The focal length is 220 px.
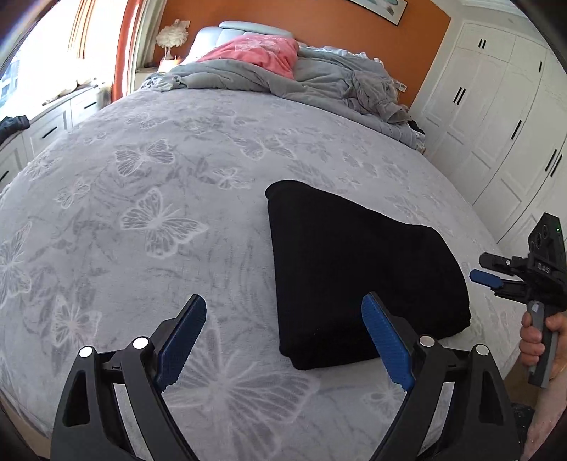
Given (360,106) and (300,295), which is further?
(360,106)

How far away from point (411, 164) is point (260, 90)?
32.53 inches

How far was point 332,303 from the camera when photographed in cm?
19.0

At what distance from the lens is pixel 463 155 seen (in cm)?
140.1

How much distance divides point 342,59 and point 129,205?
5.992 feet

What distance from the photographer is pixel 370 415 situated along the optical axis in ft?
0.51

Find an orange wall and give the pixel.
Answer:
(283, 17)

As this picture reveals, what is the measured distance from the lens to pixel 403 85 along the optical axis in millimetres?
1670

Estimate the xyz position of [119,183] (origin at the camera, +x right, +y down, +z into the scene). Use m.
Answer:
(-0.252, -0.084, 0.257)

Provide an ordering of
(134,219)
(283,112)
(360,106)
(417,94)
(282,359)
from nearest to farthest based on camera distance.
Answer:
(282,359), (134,219), (283,112), (360,106), (417,94)

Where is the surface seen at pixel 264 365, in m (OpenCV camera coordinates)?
(-0.018, 0.114, 0.173)

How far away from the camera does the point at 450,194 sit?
0.81m

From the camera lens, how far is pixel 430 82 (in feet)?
5.16

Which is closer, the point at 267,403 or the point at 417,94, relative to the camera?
the point at 267,403

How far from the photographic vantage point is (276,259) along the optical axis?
0.24 meters

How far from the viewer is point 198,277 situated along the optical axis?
21.2 cm

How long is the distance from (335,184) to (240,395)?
406 mm

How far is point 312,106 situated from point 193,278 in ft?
3.59
